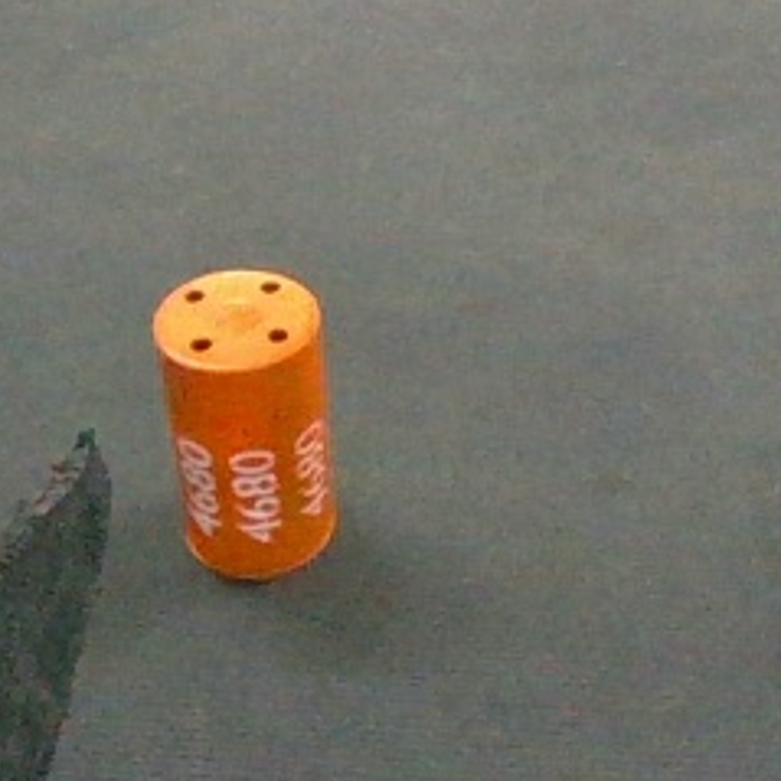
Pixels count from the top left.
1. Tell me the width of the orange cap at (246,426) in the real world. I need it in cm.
4.2
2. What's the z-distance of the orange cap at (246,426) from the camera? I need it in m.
0.350
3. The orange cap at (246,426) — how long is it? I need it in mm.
91
